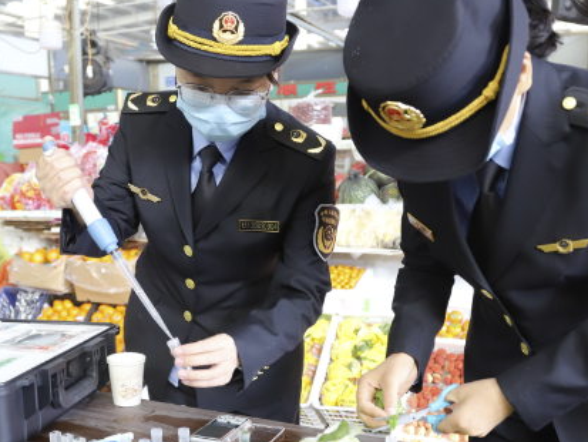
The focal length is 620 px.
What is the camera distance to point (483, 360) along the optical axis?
135cm

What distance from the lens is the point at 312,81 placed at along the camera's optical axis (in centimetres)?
1002

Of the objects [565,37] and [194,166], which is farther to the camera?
[565,37]

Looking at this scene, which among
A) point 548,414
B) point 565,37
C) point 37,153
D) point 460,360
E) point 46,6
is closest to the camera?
point 548,414

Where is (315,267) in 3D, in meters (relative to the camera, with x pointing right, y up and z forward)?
(0.05, -0.11, 1.52)

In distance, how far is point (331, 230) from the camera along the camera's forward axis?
1.55m

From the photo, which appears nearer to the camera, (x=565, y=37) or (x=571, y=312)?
(x=571, y=312)

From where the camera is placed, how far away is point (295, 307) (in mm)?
1460

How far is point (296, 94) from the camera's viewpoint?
8963 millimetres

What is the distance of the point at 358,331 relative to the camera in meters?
3.09

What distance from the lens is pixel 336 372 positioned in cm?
281

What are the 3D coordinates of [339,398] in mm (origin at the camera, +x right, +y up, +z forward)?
(198, -782, 2705)

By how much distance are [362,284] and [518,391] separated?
2252 mm

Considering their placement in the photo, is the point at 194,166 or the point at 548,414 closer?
the point at 548,414

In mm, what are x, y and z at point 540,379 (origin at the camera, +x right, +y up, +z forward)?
(401, -261, 1032)

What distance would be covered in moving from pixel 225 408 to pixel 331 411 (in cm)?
127

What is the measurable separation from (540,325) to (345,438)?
17.0 inches

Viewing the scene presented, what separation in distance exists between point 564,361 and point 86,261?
3021 millimetres

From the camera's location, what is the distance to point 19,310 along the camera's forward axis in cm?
372

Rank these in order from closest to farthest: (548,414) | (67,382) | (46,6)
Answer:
(548,414)
(67,382)
(46,6)

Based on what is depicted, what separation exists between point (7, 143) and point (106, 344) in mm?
10798

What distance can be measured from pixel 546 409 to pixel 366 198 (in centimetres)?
246

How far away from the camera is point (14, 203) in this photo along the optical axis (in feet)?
13.1
